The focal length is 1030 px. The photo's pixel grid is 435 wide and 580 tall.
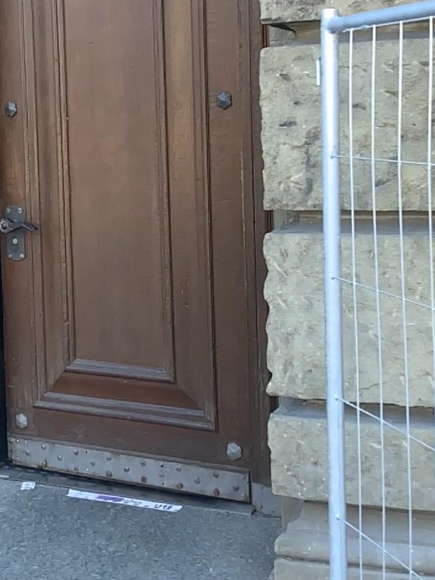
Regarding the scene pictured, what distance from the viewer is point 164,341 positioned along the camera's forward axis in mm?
3903

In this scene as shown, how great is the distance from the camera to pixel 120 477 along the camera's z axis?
4007 millimetres

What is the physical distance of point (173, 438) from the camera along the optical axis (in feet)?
13.0

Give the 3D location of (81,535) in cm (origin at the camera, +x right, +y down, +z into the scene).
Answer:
(-46, 82, 357)

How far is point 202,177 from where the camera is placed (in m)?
3.71

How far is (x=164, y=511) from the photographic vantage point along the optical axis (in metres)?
3.76

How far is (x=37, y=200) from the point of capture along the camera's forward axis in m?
4.05

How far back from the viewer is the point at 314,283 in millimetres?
2794

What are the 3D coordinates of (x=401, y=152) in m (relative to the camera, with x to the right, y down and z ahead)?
(0.47, -0.35, 2.64)

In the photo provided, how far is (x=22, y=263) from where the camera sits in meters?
4.11

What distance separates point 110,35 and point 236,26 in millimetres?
530

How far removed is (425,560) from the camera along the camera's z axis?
2.80 meters

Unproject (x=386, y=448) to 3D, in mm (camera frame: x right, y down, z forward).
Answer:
(445, 412, 2821)
